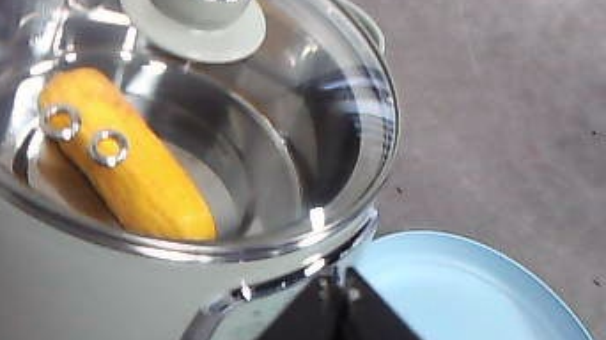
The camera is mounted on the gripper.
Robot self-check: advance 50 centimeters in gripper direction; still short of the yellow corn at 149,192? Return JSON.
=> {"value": false}
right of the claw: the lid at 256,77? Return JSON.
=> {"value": false}
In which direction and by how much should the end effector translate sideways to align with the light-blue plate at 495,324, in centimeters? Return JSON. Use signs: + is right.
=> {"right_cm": 10.4}
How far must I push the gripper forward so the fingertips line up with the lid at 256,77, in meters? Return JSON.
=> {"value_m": 0.360}
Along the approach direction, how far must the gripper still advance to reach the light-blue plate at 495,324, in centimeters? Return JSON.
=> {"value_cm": 34.0}
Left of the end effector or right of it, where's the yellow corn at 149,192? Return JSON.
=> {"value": "left"}
